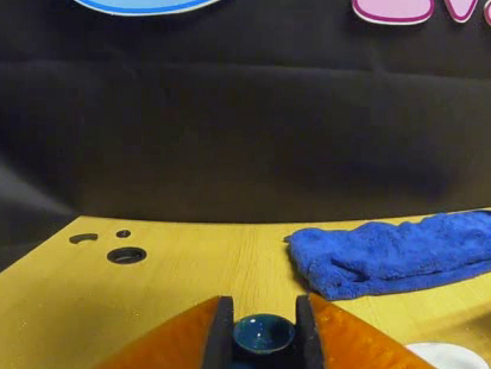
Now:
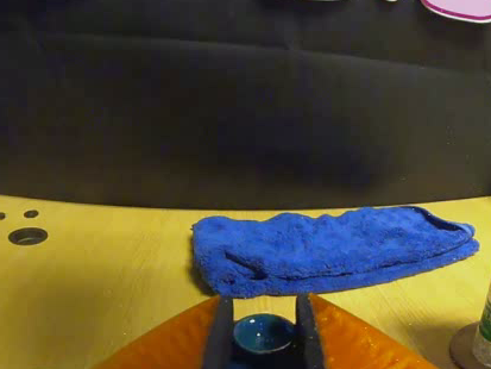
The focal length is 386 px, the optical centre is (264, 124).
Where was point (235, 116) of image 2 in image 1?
[327, 134]
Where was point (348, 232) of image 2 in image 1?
[432, 236]
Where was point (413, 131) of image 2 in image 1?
[483, 141]
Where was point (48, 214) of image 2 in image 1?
[140, 233]
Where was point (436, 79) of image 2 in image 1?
out of view
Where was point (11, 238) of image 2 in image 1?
[108, 258]
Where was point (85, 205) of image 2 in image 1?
[175, 223]
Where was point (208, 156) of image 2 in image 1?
[300, 172]
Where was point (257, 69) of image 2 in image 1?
[346, 90]
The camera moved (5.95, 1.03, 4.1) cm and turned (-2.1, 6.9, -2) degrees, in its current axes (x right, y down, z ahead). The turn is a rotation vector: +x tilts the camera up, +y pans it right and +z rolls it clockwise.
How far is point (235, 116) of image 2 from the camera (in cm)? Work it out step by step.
Same point in image 1: (327, 134)
Lens distortion: small
Without the rotation = (327, 134) rotated by (2.1, -6.9, 2) degrees = (280, 121)
Disparity in x = 280 - 235 = 45 px
Pixels from centre = 280 - 264 = 16 px
Depth = (focal length * move right - pixels from centre * move ahead) / disparity = (386 * 5.95 - 16 * 4.1) / 45 = (2296.7 - 65.6) / 45 = 2231.1 / 45 = 49.6 cm
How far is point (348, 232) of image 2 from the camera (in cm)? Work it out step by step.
Same point in image 1: (432, 236)
Lens distortion: too large to triangulate
Estimated depth ≈ 46.8 cm
